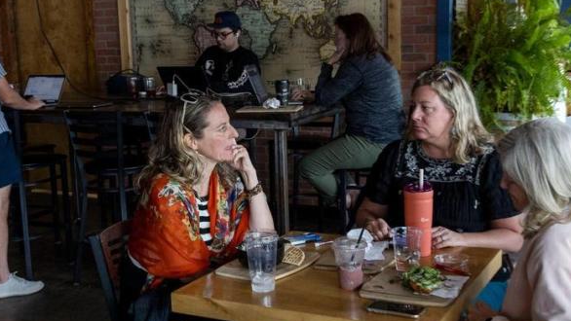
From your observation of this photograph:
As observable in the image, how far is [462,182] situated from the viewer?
8.58 ft

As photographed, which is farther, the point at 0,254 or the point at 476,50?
the point at 476,50

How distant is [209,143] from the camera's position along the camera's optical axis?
8.08 ft

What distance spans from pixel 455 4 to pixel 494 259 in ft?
12.0

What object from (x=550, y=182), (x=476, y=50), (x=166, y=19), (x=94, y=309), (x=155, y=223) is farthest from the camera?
(x=166, y=19)

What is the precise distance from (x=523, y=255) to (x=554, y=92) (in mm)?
3823

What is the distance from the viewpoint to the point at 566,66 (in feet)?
19.5

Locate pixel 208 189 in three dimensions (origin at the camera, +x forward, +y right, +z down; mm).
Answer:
(2460, -252, 94)

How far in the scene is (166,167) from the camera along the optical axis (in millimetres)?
2396

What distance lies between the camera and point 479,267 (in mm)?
2097

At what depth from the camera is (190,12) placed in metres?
6.26

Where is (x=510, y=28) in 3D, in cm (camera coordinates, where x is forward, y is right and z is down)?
(535, 158, -93)

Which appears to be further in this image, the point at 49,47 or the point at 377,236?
the point at 49,47

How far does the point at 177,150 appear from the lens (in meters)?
2.41

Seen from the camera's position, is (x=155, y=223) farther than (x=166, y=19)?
No

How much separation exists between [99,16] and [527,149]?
5.43 metres

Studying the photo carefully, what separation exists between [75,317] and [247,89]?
1.83 metres

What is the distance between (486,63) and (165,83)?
230 centimetres

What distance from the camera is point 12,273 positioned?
4493mm

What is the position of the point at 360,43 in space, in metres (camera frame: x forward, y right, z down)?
(4.68, 0.46, -0.72)

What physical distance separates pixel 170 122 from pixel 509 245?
1.20 metres

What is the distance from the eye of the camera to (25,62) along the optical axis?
7.05 m

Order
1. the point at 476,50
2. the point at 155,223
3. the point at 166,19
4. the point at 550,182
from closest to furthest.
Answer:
the point at 550,182
the point at 155,223
the point at 476,50
the point at 166,19
